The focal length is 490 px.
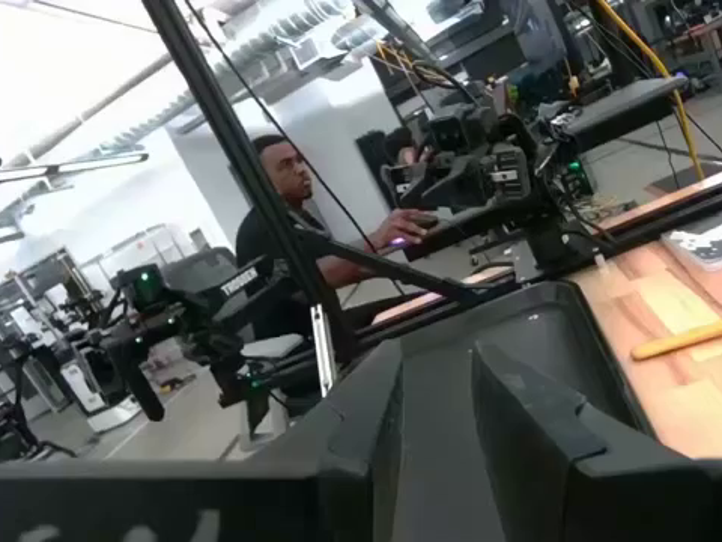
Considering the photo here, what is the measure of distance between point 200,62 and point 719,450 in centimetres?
75.4

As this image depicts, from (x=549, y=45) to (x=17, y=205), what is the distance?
530.6cm

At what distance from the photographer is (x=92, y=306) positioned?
4.666 m

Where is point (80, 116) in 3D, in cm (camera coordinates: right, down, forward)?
(-250.2, -138.2, 453.2)

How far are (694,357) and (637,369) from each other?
4.6cm

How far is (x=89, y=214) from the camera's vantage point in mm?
4906

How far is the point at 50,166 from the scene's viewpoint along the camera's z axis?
4.719 m

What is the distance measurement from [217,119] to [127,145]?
4722 mm

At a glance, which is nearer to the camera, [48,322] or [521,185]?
[521,185]

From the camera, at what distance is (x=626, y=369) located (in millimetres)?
421

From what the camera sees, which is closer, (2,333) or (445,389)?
(445,389)

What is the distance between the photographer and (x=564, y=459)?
0.064 meters

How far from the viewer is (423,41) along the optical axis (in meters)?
4.766

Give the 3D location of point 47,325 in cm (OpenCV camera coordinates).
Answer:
(-286.8, 50.6, 465.7)

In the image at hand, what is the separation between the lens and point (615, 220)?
2.409ft

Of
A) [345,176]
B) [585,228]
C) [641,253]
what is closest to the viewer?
[641,253]

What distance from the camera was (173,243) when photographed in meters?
4.985

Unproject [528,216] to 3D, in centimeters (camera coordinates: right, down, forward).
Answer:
(24.2, -7.9, 68.5)

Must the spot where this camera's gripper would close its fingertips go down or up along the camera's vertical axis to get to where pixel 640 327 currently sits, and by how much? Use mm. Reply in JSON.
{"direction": "down", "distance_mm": 38}

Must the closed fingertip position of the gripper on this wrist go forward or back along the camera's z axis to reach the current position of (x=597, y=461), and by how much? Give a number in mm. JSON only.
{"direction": "back", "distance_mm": 51}

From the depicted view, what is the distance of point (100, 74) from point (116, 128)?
0.533m

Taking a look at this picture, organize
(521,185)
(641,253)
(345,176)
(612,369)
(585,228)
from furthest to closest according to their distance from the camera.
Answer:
1. (345,176)
2. (585,228)
3. (641,253)
4. (521,185)
5. (612,369)

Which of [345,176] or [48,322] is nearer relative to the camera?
[48,322]

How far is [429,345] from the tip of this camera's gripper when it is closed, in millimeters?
596

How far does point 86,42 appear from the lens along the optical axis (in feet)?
12.894

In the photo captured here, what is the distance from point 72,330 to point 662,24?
6052mm

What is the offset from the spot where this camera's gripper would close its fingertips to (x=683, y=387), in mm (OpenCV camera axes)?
(236, 73, 255)
